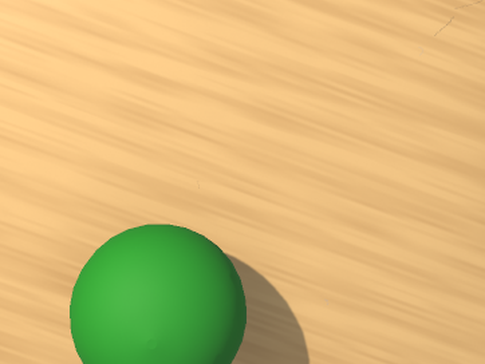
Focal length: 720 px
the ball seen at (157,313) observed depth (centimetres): 24.8
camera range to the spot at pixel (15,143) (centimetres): 30.4
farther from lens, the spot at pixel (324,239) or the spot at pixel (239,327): spot at pixel (324,239)
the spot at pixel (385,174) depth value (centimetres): 31.2
